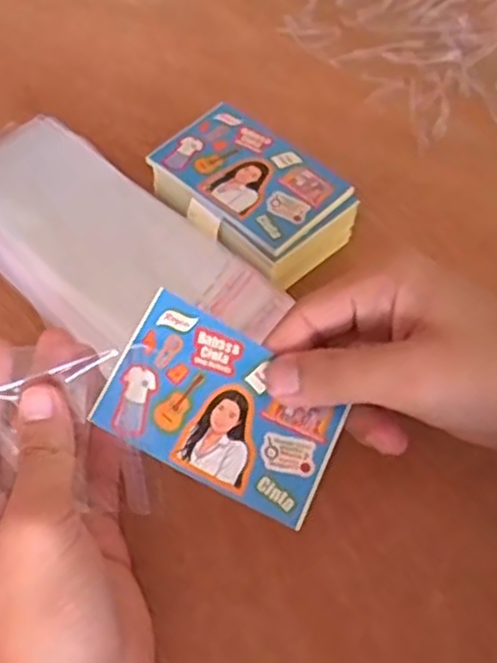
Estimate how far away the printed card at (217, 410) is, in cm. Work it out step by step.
Edges: (120, 351), (328, 460)
Physical size ≈ 9.3 cm
Size in the image = sqrt((328 - 120)^2 + (460 - 351)^2) = 235 px
Focal length ≈ 740 px
Distance from the camera = focal length * physical size / size in the image = 740 * 9.3 / 235 = 29.3 cm
